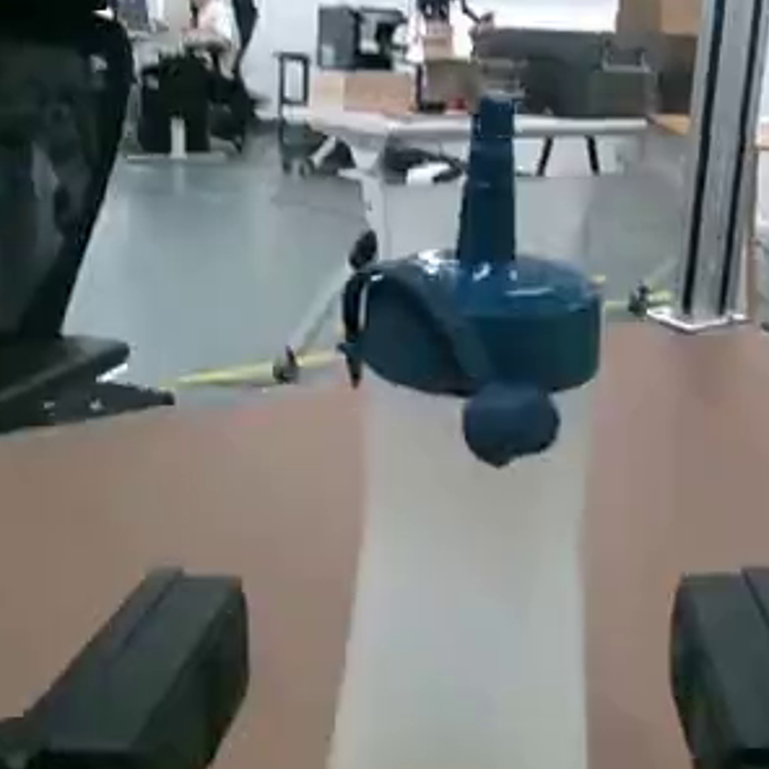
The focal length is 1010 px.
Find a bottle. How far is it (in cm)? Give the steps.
Position in the image: (455, 767)
Edges: (366, 490), (582, 494)
Apparent size = sqrt((582 - 366)**2 + (494 - 490)**2) = 216 px
Physical size ~ 5.0 cm
Depth = focal length * physical size / apparent size = 1010 * 5.0 / 216 = 23.4 cm
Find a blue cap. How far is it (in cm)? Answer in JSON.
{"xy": [479, 318], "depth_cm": 20.4}
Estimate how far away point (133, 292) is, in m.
3.49
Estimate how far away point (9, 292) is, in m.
0.94
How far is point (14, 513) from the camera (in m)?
0.43
